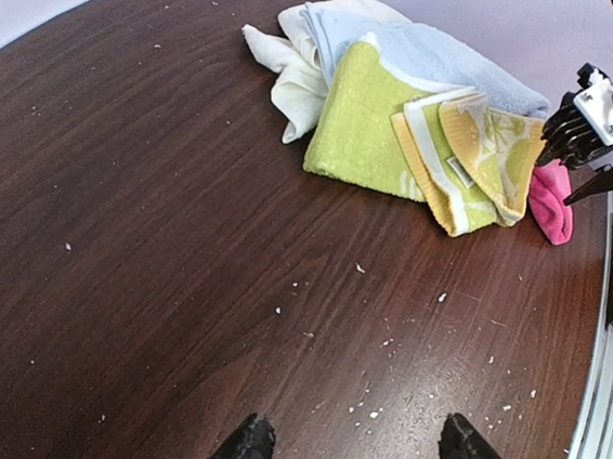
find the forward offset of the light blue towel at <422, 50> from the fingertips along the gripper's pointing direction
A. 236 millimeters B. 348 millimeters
B
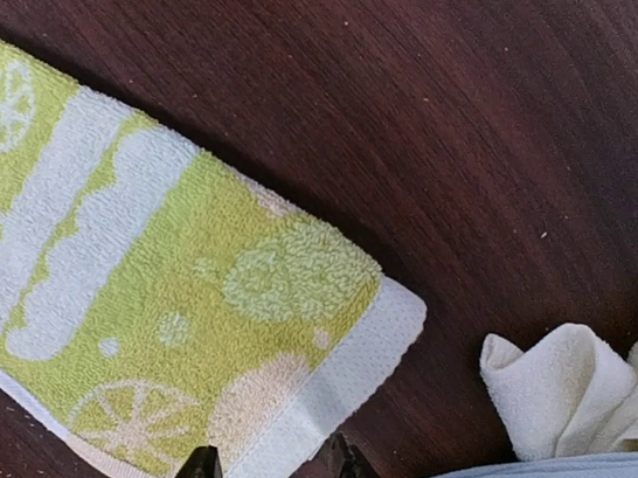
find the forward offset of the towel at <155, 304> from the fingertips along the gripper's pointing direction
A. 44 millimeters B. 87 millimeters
A
